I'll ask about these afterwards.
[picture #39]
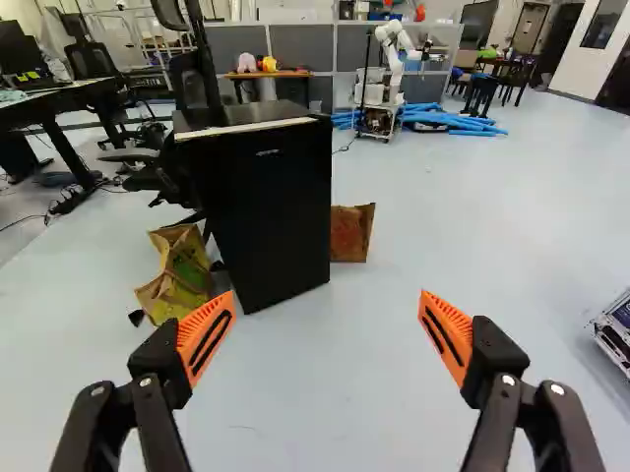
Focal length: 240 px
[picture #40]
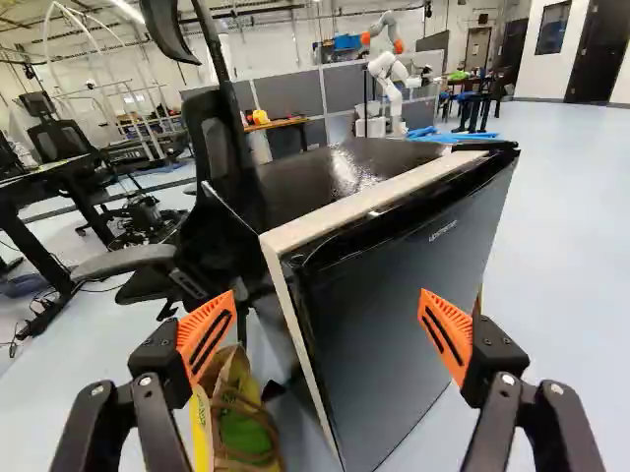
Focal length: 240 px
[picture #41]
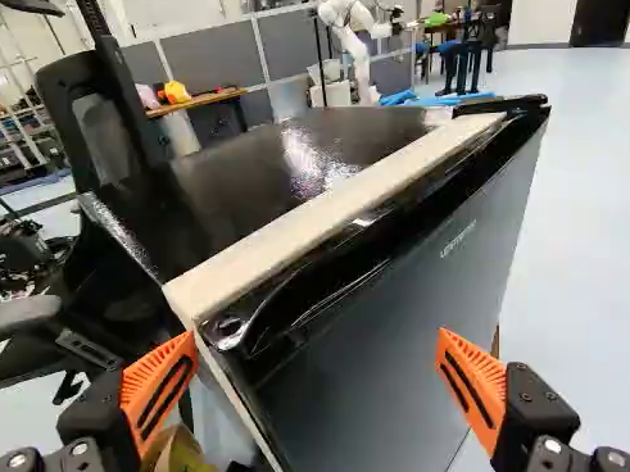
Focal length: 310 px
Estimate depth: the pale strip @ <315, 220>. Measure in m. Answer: Along the camera's viewing axis, the pale strip @ <315, 220> is 0.22 meters out.
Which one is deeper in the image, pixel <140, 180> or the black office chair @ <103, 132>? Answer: Ranking the black office chair @ <103, 132> and pixel <140, 180> by depth, the farther comes out as the black office chair @ <103, 132>.
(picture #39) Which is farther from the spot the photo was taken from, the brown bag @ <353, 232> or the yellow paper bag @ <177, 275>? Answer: Given the brown bag @ <353, 232> and the yellow paper bag @ <177, 275>, the farther one from the lens is the brown bag.
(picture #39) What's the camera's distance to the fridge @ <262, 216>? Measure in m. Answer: The fridge @ <262, 216> is at a depth of 0.83 meters.
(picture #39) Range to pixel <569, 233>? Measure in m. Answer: Pixel <569, 233> lies at roughly 1.59 meters from the camera.
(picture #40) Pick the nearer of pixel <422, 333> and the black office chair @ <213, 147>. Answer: Comparing pixel <422, 333> with the black office chair @ <213, 147>, the nearer to the camera is pixel <422, 333>.
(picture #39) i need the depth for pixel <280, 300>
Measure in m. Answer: In camera coordinates, pixel <280, 300> has a depth of 1.15 meters.
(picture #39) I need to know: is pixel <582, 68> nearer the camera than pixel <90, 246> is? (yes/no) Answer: No.
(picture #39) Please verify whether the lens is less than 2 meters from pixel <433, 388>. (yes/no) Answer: Yes.
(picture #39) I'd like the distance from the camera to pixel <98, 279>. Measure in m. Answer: The estimated depth of pixel <98, 279> from the camera is 1.30 meters.
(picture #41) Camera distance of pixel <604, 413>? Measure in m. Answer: The camera sees pixel <604, 413> at a depth of 0.74 meters.
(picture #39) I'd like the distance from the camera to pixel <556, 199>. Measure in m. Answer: From where the picture was taken, pixel <556, 199> is about 1.94 meters away.
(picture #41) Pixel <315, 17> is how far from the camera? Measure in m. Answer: Along the camera's viewing axis, pixel <315, 17> is 2.37 meters out.
